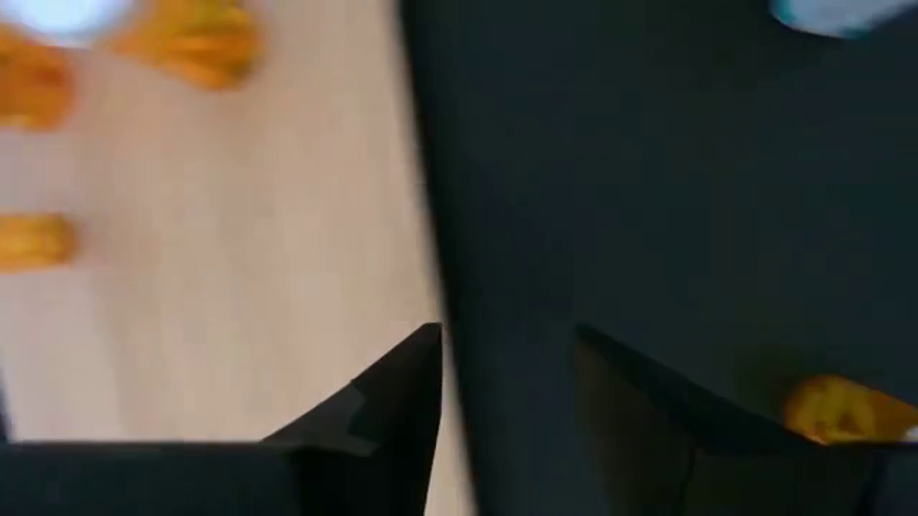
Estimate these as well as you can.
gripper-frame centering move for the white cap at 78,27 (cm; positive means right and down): (-11.0, -7.2)
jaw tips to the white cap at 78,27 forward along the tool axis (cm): 3.6
